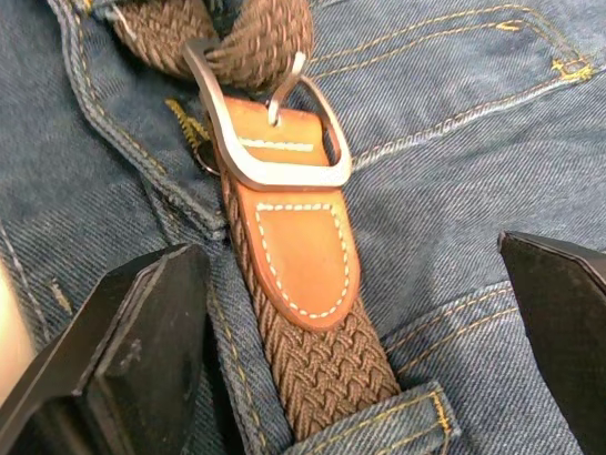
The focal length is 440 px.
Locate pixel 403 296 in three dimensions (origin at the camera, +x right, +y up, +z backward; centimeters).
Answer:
(2.7, -1.8, -11.5)

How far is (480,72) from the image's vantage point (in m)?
0.152

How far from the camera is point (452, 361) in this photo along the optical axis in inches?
4.13

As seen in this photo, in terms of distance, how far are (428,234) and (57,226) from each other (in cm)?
9.4

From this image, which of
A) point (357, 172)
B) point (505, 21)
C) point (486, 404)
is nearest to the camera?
point (486, 404)

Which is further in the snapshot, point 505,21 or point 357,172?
point 505,21

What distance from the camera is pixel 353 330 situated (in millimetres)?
101

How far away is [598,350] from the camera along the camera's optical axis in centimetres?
6.7

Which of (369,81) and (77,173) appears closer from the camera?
(77,173)

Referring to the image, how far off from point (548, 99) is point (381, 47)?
0.064 meters

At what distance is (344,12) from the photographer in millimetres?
155

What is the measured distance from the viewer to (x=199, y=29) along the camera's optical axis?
119mm

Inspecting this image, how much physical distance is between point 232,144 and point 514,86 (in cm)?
11.1

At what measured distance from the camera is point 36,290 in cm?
9.6

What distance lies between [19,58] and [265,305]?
94 mm

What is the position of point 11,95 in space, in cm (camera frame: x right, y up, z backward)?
(-7.4, 3.4, -11.4)

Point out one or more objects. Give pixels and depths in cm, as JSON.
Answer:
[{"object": "silver buckle", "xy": [279, 138], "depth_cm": 11.1}]

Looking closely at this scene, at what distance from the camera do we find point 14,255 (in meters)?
0.098
